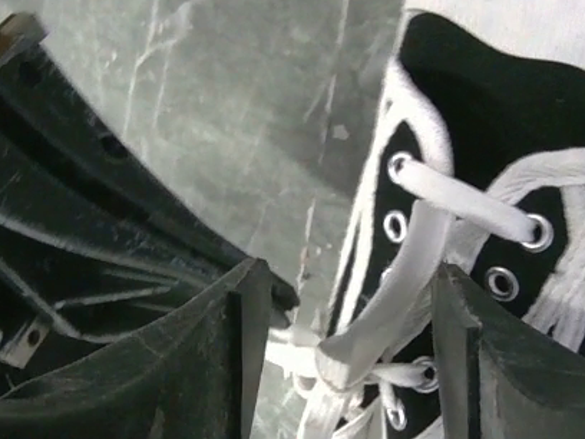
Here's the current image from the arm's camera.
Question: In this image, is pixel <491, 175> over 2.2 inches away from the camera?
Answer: yes

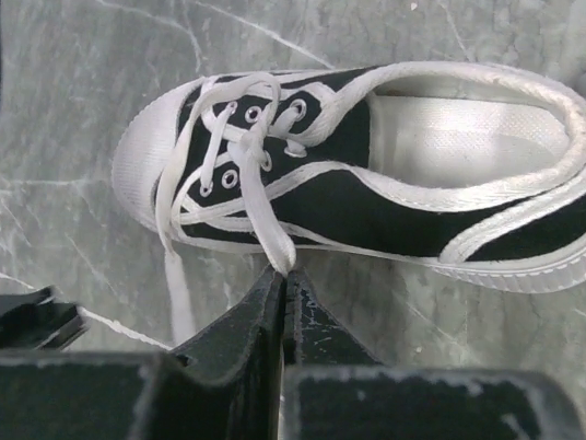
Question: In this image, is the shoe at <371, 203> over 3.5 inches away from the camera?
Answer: yes

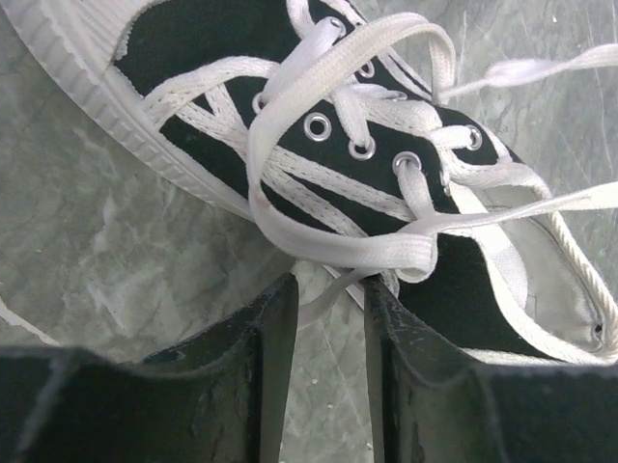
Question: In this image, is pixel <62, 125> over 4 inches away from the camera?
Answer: yes

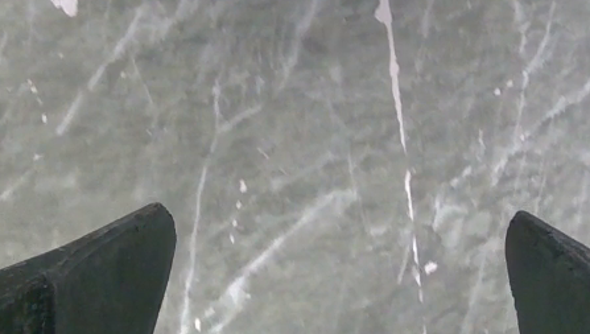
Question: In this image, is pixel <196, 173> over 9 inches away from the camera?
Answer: yes

